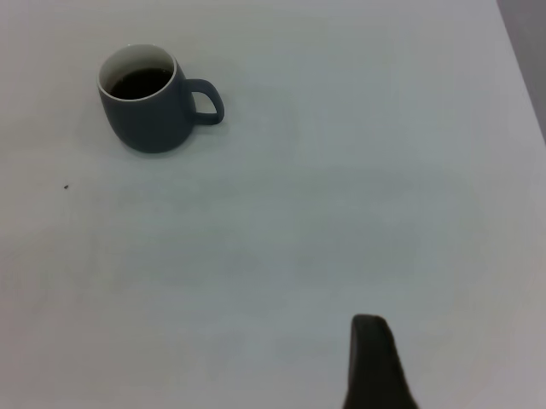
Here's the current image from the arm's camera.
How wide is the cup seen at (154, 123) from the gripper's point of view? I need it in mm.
I'd put it at 93 millimeters.
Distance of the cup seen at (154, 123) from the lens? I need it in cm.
That's 55.2 centimeters.
